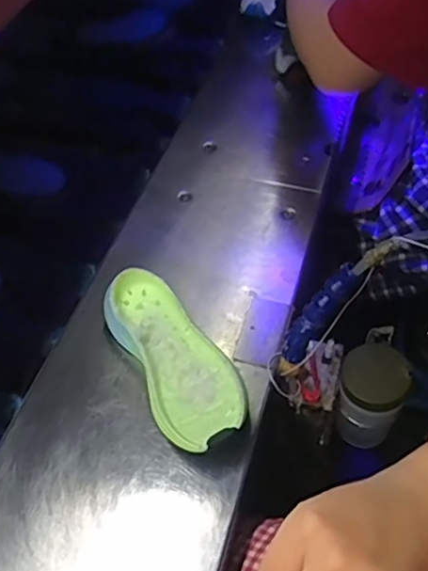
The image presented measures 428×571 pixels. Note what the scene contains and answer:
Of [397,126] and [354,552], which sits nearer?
[354,552]

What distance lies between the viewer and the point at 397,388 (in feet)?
2.026

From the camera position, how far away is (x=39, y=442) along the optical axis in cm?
58.1

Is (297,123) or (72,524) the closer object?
(72,524)

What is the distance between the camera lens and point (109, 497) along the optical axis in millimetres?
540

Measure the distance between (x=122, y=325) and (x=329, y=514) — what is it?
1.351 ft

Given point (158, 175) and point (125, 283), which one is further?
point (158, 175)

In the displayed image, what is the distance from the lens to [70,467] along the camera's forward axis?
563mm

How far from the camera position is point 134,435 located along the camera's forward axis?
57.6 centimetres

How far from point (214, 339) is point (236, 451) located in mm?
128

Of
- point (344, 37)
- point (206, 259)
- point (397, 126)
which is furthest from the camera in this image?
point (397, 126)

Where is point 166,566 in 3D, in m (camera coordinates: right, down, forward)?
(-0.040, 0.238, 0.505)

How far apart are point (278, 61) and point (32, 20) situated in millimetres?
449

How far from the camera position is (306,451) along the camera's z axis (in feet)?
2.473

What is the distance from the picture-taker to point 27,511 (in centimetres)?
53.9

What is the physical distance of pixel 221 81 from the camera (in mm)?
990

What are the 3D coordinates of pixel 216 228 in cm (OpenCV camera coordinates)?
(0.4, -7.4, 75.3)

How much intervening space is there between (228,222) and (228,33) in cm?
52.7

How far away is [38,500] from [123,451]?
0.282 ft

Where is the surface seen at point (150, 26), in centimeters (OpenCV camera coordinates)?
(-10.9, -44.9, 101.3)

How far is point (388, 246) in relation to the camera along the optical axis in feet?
1.623

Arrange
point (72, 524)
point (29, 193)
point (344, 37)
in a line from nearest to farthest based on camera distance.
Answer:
point (72, 524) < point (344, 37) < point (29, 193)

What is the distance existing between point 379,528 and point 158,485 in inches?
13.51
